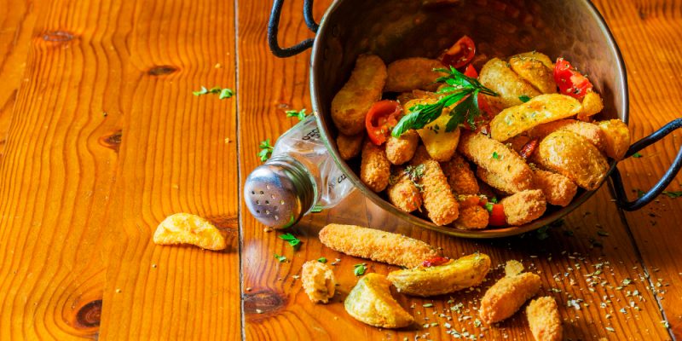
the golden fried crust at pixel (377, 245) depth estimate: 900 millimetres.
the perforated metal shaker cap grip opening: 45 millimetres.
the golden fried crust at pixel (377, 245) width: 20 millimetres.
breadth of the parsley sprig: 40 millimetres.
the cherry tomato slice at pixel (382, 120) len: 31 millimetres.
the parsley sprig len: 67 millimetres.
